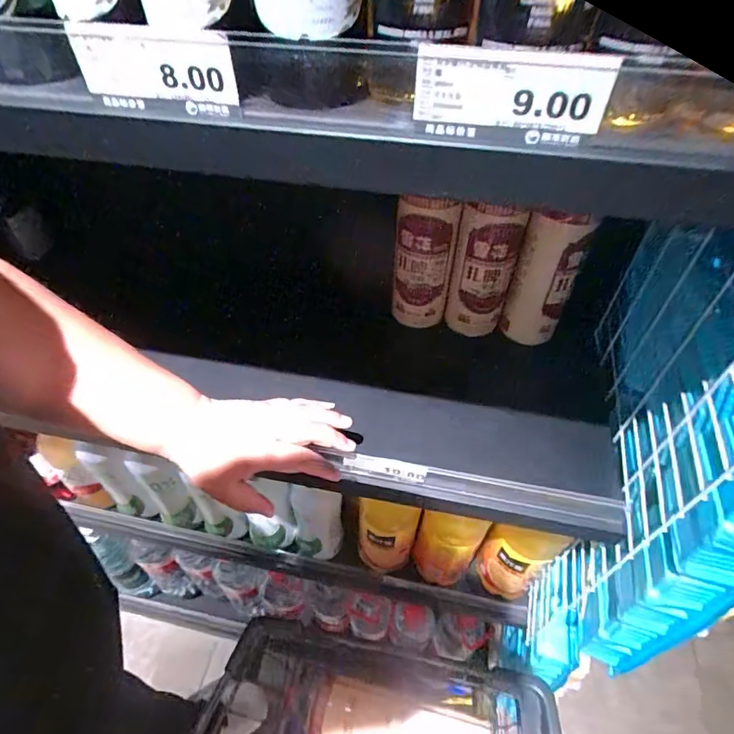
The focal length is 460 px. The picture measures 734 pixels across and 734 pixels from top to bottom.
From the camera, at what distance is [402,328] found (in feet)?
2.316

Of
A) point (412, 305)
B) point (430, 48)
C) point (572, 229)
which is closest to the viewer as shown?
point (430, 48)

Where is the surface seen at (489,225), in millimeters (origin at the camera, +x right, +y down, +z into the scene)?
(142, -164, 540)

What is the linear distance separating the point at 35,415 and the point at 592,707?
134.1 centimetres

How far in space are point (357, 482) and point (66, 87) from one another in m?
0.423

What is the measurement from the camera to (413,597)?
801mm

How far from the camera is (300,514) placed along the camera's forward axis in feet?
2.381

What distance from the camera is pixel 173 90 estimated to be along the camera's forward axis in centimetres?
25.6

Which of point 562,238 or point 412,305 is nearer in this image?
point 562,238

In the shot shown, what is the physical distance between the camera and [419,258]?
604mm

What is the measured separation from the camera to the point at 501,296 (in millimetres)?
620

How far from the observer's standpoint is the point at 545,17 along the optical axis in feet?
0.672

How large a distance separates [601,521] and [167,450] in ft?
1.437

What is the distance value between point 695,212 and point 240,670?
0.706 metres

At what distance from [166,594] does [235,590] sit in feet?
0.963

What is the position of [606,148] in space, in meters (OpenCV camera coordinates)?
(0.118, -0.108, 0.229)

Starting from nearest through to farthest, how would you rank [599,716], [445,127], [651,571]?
[445,127], [651,571], [599,716]

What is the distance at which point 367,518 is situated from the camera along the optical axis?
2.215 feet

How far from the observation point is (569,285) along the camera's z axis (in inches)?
22.92

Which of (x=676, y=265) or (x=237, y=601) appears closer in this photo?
(x=676, y=265)

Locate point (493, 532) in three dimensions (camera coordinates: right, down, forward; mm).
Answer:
(189, 248, 693)

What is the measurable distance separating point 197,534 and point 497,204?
0.733 metres

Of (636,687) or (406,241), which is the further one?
(636,687)
